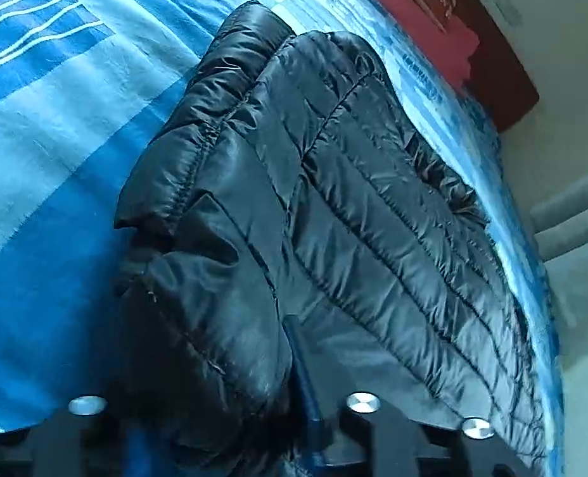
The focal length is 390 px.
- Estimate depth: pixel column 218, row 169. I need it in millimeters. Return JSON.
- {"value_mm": 117}
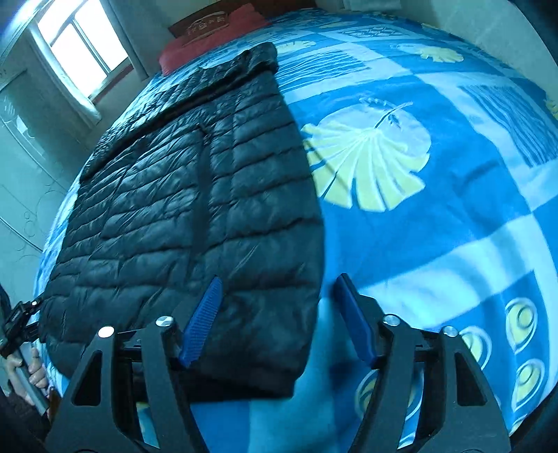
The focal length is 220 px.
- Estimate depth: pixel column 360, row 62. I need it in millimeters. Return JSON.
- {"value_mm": 255}
